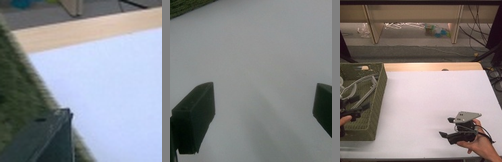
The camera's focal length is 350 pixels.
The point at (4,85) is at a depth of 34.3 centimetres.
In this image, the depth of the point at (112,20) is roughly 60.0 centimetres.
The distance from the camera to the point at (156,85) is 43.3 centimetres.
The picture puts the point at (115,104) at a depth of 40.4 centimetres.
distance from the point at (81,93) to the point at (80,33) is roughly 16.9 centimetres
